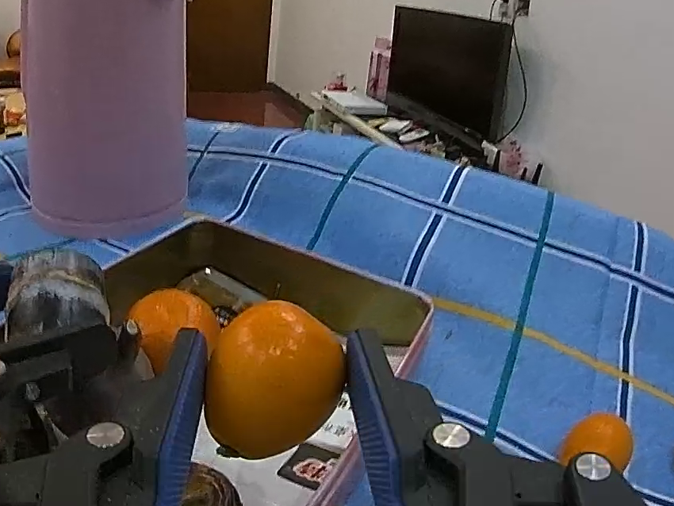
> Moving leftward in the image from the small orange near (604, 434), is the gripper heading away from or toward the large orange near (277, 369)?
Toward.
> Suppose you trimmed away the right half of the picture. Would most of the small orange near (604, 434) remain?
No.
